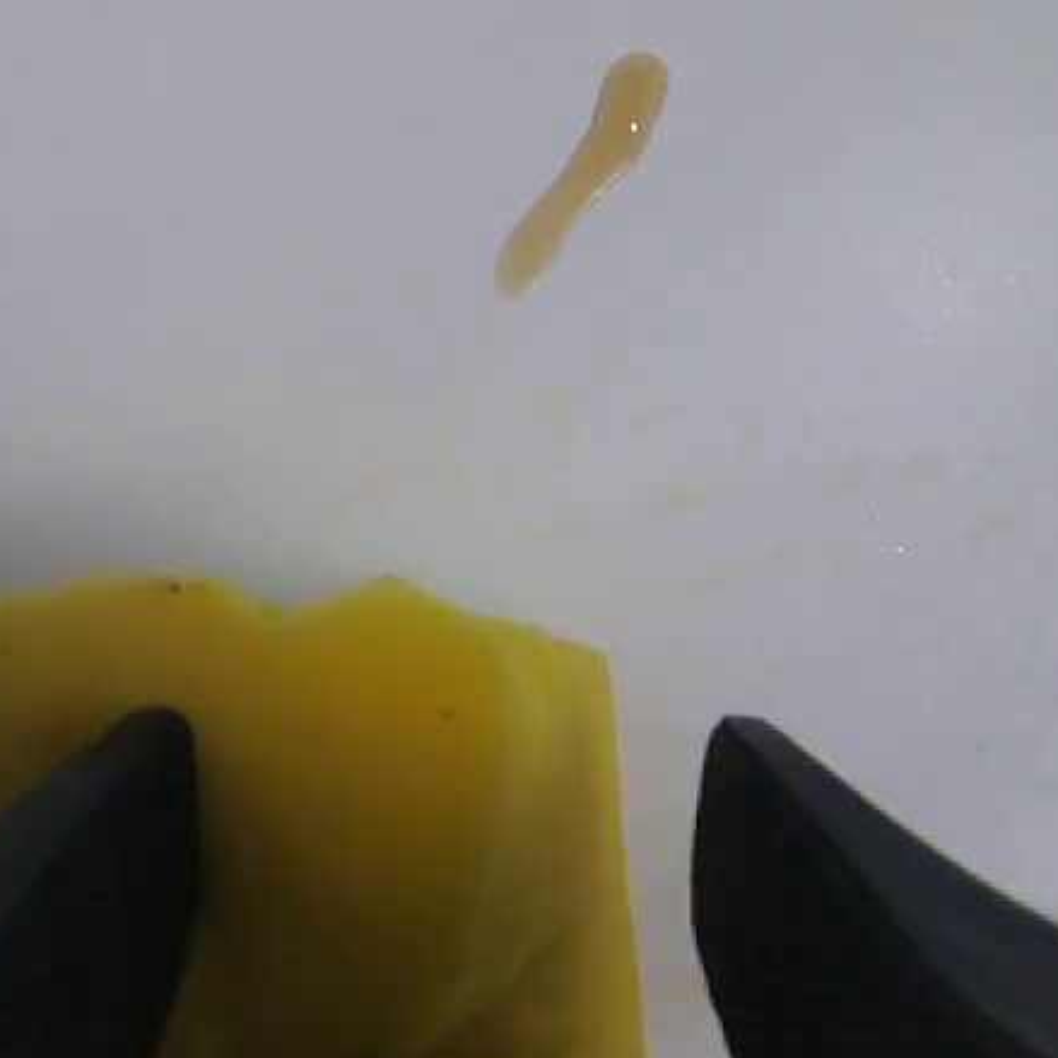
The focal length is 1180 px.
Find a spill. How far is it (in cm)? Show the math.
Pixel: (582, 177)
Endpoints: (516, 292), (659, 58)
Apparent size = sqrt((659 - 516)^2 + (292 - 58)^2) = 274 px
Actual size: about 4.5 cm
Distance = focal length * actual size / apparent size = 1180 * 4.5 / 274 = 19.4 cm
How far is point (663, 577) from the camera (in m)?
0.174
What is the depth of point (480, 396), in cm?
18.4
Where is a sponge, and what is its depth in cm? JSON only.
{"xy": [365, 700], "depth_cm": 12.0}
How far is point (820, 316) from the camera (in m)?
0.179
